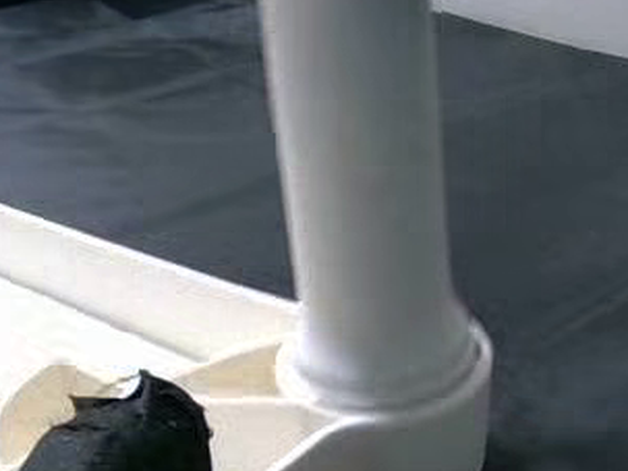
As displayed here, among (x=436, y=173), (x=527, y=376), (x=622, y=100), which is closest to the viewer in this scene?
(x=436, y=173)

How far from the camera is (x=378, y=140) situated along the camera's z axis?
6.89 inches

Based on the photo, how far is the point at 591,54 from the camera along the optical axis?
2.050 ft

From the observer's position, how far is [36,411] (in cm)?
20.2

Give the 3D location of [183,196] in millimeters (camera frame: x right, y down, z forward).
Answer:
(-63, -18, 421)

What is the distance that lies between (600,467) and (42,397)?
0.140m

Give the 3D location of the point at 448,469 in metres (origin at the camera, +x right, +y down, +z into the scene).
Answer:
(0.033, 0.058, 0.201)

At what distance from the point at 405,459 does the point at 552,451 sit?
0.151 ft

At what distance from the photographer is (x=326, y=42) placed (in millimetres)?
169

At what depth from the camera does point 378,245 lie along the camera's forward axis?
7.26 inches

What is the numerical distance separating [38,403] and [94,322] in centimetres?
8.1

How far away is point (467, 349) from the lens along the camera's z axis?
0.203m

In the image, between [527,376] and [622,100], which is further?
[622,100]

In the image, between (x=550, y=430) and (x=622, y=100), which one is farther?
(x=622, y=100)

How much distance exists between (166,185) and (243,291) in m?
0.186

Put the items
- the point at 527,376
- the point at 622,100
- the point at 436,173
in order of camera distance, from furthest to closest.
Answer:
the point at 622,100 > the point at 527,376 > the point at 436,173

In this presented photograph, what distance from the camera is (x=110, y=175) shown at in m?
0.454

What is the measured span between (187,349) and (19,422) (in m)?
0.073

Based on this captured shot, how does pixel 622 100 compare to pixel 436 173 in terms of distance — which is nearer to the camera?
pixel 436 173

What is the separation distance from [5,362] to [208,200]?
17.7 centimetres

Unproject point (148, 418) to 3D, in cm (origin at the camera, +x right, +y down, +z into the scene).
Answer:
(-1.8, 1.9, 9.0)

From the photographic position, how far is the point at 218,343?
10.45 inches

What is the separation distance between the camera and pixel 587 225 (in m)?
0.349
